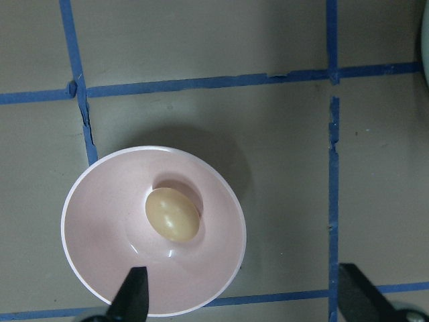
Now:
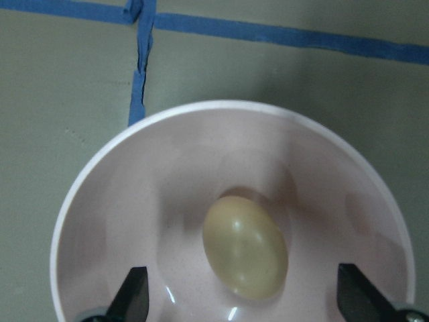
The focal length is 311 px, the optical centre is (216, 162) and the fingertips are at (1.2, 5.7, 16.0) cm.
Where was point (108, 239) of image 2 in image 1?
[92, 228]
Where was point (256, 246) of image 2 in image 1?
[177, 214]
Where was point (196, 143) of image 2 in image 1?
[129, 168]
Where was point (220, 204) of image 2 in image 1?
[151, 195]
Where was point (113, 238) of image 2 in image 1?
[95, 227]
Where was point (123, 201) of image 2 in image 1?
[95, 206]
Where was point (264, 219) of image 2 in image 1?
[179, 198]
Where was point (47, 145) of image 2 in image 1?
[40, 182]
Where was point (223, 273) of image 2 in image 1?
[162, 231]
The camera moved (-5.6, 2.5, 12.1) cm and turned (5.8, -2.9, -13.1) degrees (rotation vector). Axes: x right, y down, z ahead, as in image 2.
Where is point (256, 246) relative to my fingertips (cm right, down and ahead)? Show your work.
In image 1: (177, 214)
Lens distortion: small
Without the rotation = (177, 214) rotated by (-5.8, 2.9, 13.1) degrees = (178, 238)
Parallax in x = 178 - 256 = -78 px
Pixels from centre = 178 - 216 = -38 px
Depth = (focal length * move right - pixels from centre * move ahead) / parallax = (311 * (-5.6) - (-38) * 12.1) / (-78) = (-1741.6 - (-459.8)) / (-78) = -1281.8 / (-78) = 16.4 cm
Right of the camera = (x - centre x) * depth / focal length = (256 - 216) * 16.4 / 311 = 2.1 cm
Down from the camera = (y - centre y) * depth / focal length = (246 - 162) * 16.4 / 311 = 4.4 cm
From the fingertips = (right, down, depth) - fingertips = (2.1, 4.4, 16.4) - (1.2, 5.7, 16.0) = (0.9, -1.3, 0.4) cm
Between the fingers? maybe
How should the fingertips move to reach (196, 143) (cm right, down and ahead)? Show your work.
In image 1: (129, 168)
Lens distortion: small
Without the rotation = (129, 168) rotated by (-5.8, 2.9, 13.1) degrees = (143, 181)
Parallax in x = 143 - 196 = -53 px
Pixels from centre = 143 - 216 = -73 px
Depth = (focal length * move right - pixels from centre * move ahead) / parallax = (311 * (-5.6) - (-73) * 12.1) / (-53) = (-1741.6 - (-883.3)) / (-53) = -858.3 / (-53) = 16.2 cm
Right of the camera = (x - centre x) * depth / focal length = (196 - 216) * 16.2 / 311 = -1.0 cm
Down from the camera = (y - centre y) * depth / focal length = (143 - 162) * 16.2 / 311 = -1.0 cm
From the fingertips = (right, down, depth) - fingertips = (-1.0, -1.0, 16.2) - (1.2, 5.7, 16.0) = (-2.2, -6.7, 0.2) cm
Between the fingers? no
